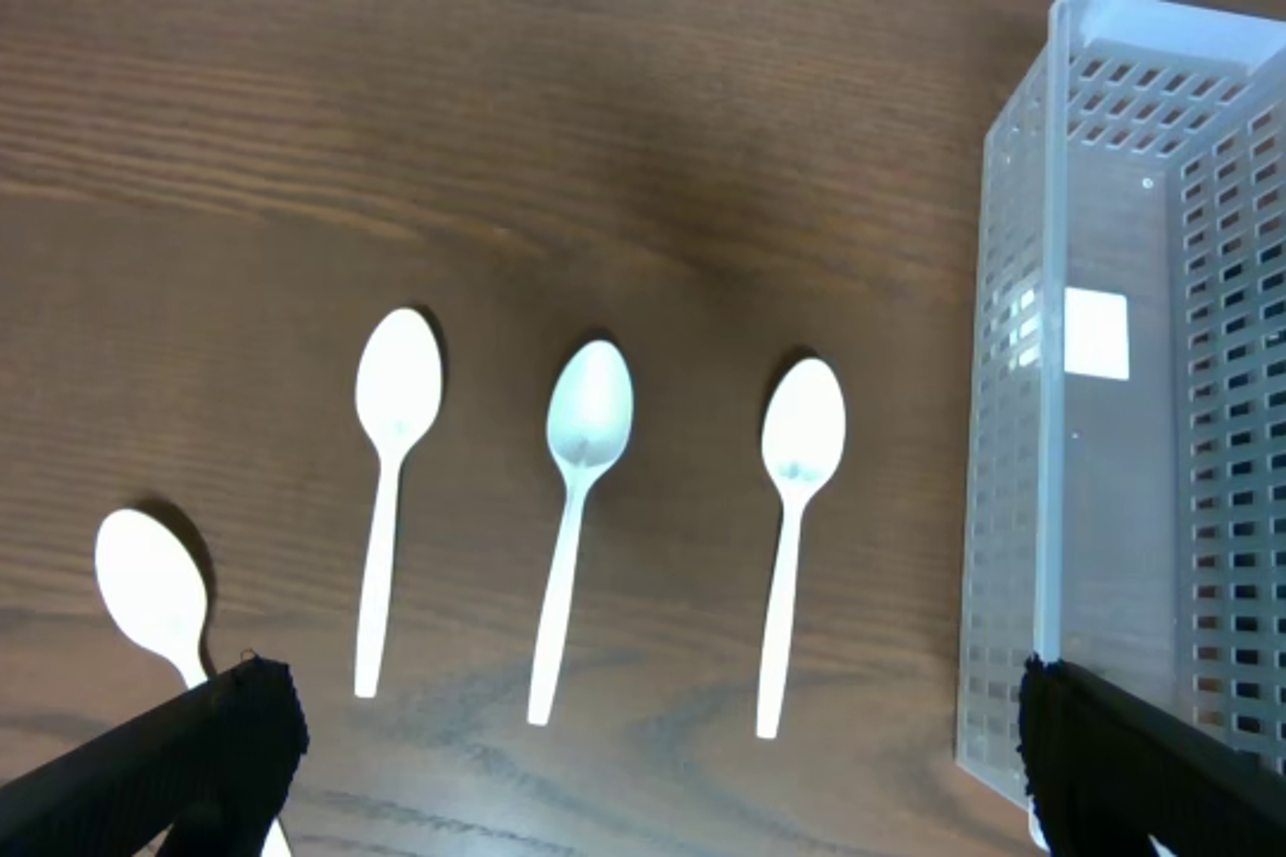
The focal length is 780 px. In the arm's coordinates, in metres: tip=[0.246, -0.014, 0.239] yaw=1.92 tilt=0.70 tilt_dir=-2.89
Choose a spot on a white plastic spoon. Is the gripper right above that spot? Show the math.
White plastic spoon: at (146, 567)
Going straight down, the gripper lands at: (599, 642)
Offset right in the image ≈ -0.191 m
Offset up in the image ≈ 0.029 m
Image right, in the arm's axes = (cos(yaw), sin(yaw)) = (cos(1.92), sin(1.92)) = (-0.342, 0.940)
Image up, in the arm's axes = (-sin(yaw), cos(yaw)) = (-0.940, -0.342)
Move = offset right · image right + offset up · image up = -0.191 · (-0.342, 0.940) + 0.029 · (-0.940, -0.342) = (0.038, -0.189) m
Goal = tip + move = (0.246, -0.014) + (0.038, -0.189) = (0.284, -0.203) m
Length of the move = √(0.038² + (-0.189)²) = 0.193 m
Lined up (within 0.02 m)? 0.193 ≥ 0.02, so no
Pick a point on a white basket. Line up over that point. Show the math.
White basket: at (1177, 560)
Going straight down, the gripper lands at: (599, 642)
Offset right in the image ≈ 0.270 m
Offset up in the image ≈ 0.038 m
Image right, in the arm's axes = (cos(yaw), sin(yaw)) = (cos(1.92), sin(1.92)) = (-0.342, 0.940)
Image up, in the arm's axes = (-sin(yaw), cos(yaw)) = (-0.940, -0.342)
Move = offset right · image right + offset up · image up = 0.270 · (-0.342, 0.940) + 0.038 · (-0.940, -0.342) = (-0.128, 0.241) m
Goal = tip + move = (0.246, -0.014) + (-0.128, 0.241) = (0.118, 0.227) m
Length of the move = √((-0.128)² + 0.241²) = 0.273 m
Lined up before moving (within 0.02 m)? 0.273 ≥ 0.02, so no
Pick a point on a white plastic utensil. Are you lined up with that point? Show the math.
White plastic utensil: at (589, 420)
Going straight down, the gripper lands at: (599, 642)
Offset right in the image ≈ -0.007 m
Offset up in the image ≈ 0.096 m
Image right, in the arm's axes = (cos(yaw), sin(yaw)) = (cos(1.92), sin(1.92)) = (-0.342, 0.940)
Image up, in the arm's axes = (-sin(yaw), cos(yaw)) = (-0.940, -0.342)
Move = offset right · image right + offset up · image up = -0.007 · (-0.342, 0.940) + 0.096 · (-0.940, -0.342) = (-0.088, -0.039) m
Goal = tip + move = (0.246, -0.014) + (-0.088, -0.039) = (0.158, -0.053) m
Length of the move = √((-0.088)² + (-0.039)²) = 0.096 m
Lined up (within 0.02 m)? 0.096 ≥ 0.02, so no
